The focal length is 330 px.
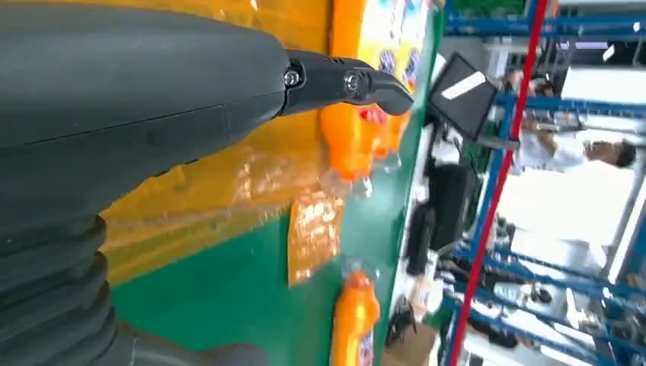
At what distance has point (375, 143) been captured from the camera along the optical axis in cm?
38.1

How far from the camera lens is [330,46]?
1.225 feet

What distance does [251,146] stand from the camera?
316 mm

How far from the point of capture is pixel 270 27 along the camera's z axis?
30.5cm

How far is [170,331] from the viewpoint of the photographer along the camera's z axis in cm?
29.1
